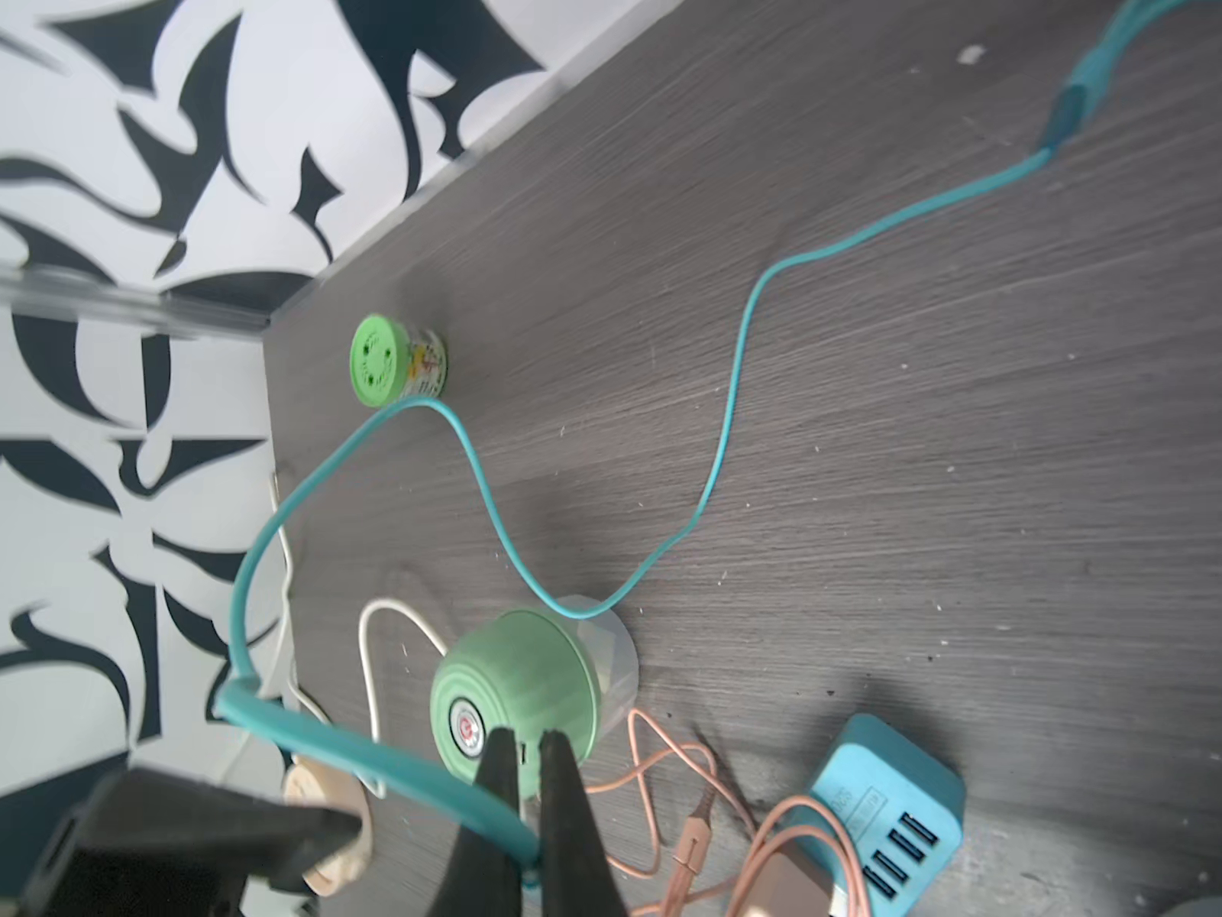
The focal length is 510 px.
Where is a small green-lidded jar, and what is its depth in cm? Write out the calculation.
Position in the image: (396, 354)
Endpoints: (350, 361), (447, 361)
Size in the image = 447 - 350 = 97 px
Physical size ≈ 7.9 cm
Distance from the camera = focal length · physical size / size in the image = 510 · 7.9 / 97 = 41.5 cm
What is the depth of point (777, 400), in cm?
27.0
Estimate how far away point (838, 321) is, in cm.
25.1
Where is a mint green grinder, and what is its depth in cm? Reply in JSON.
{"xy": [539, 673], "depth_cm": 25.7}
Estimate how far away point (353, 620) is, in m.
0.553
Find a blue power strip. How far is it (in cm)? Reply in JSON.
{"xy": [896, 797], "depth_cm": 21.4}
